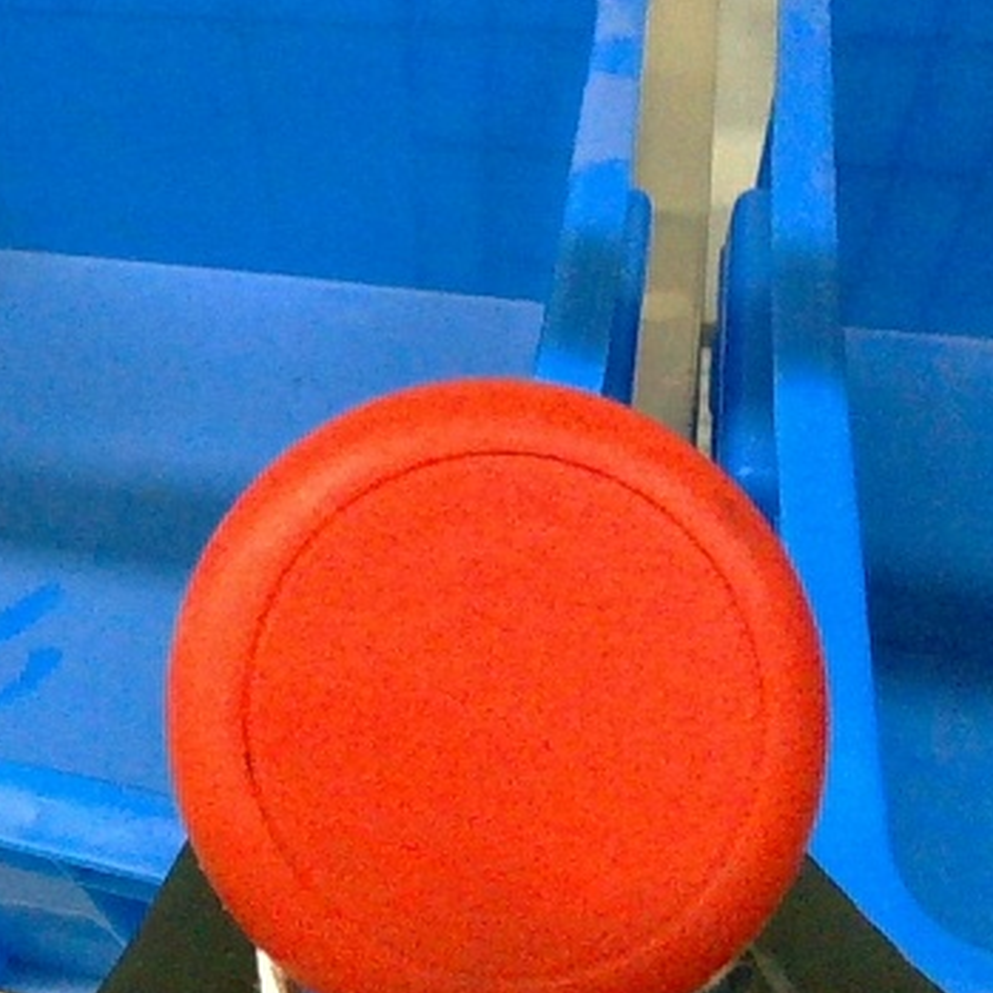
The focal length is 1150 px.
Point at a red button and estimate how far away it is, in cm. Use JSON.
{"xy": [499, 718], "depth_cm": 5.9}
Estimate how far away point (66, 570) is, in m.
0.427
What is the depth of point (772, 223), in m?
0.279
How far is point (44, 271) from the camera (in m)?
0.525
